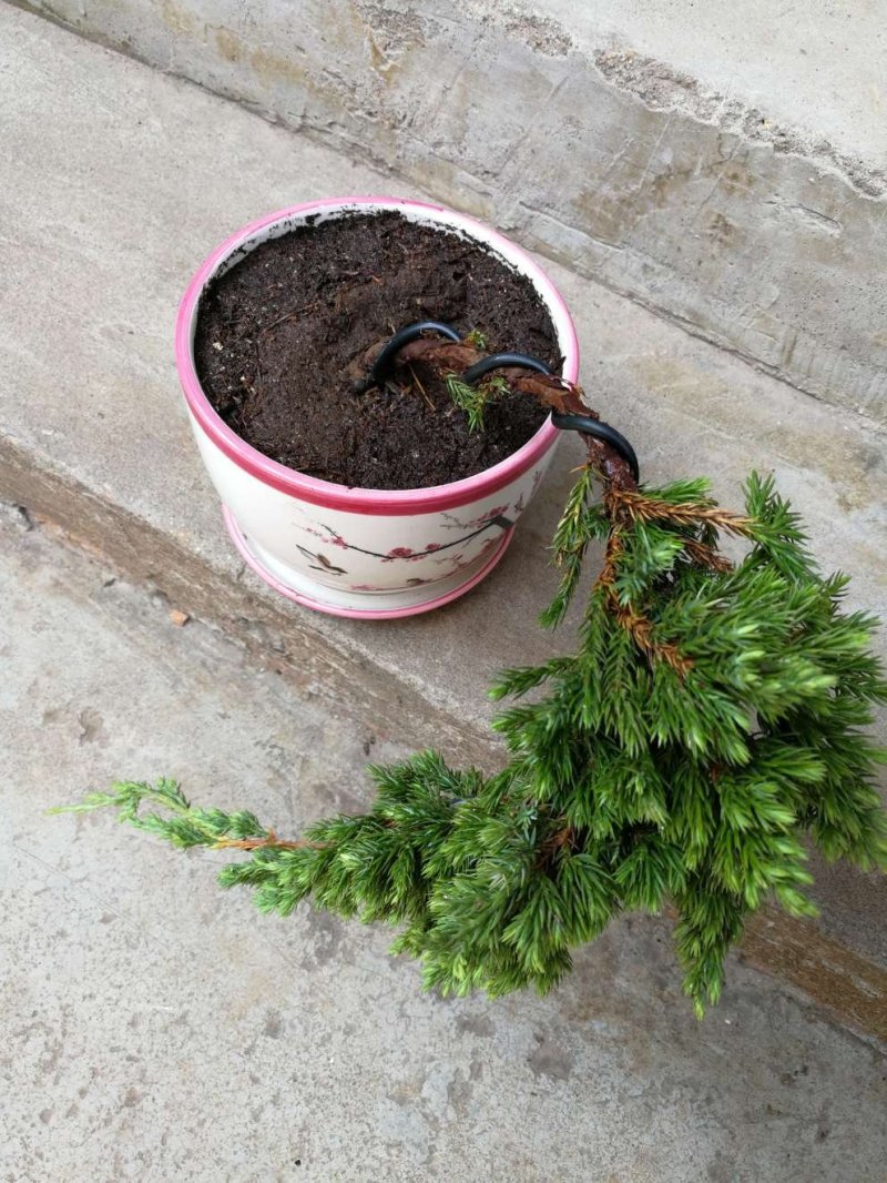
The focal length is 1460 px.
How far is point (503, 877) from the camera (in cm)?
54.4
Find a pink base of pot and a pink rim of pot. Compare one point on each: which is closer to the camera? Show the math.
Pink base of pot: at (362, 612), depth: about 76.4 cm
Pink rim of pot: at (342, 491), depth: about 63.7 cm
Depths: 63.7 < 76.4
Closer: pink rim of pot
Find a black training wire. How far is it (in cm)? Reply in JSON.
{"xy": [501, 363], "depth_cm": 61.8}
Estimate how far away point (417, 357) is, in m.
0.669
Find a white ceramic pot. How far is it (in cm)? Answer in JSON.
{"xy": [365, 521], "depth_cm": 65.0}
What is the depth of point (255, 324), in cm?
69.7
